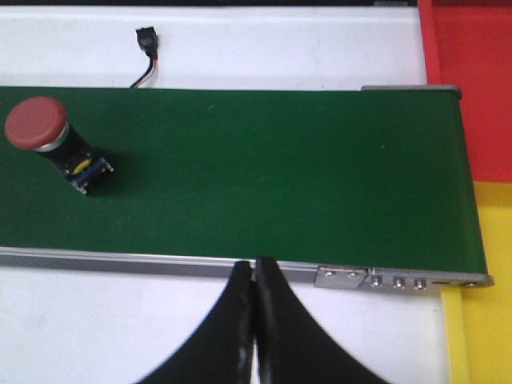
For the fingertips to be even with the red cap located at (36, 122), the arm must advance 14.5 cm.
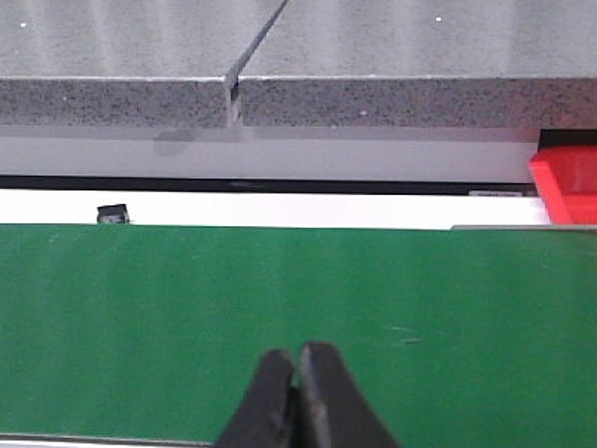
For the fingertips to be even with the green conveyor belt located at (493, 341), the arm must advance 15.8 cm.
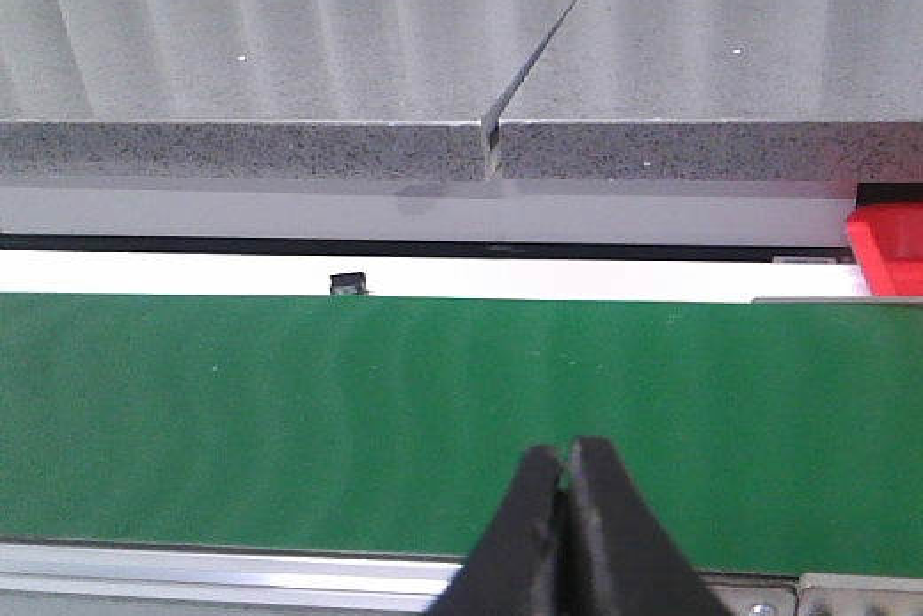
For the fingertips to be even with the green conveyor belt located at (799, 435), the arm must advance 15.8 cm.
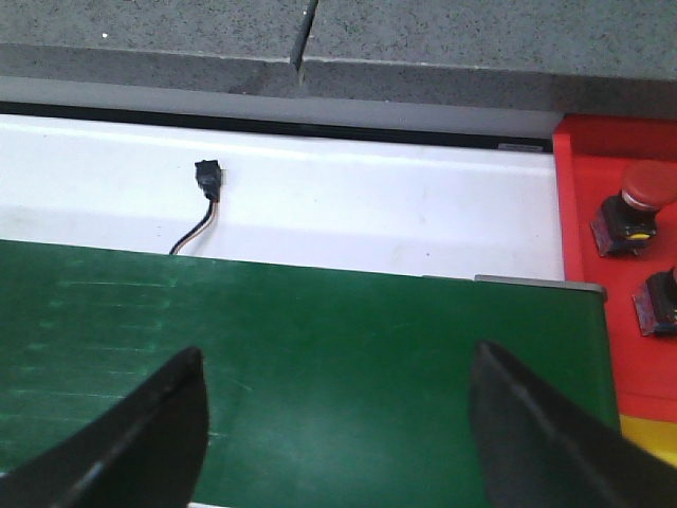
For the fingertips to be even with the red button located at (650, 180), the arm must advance 25.0 cm.
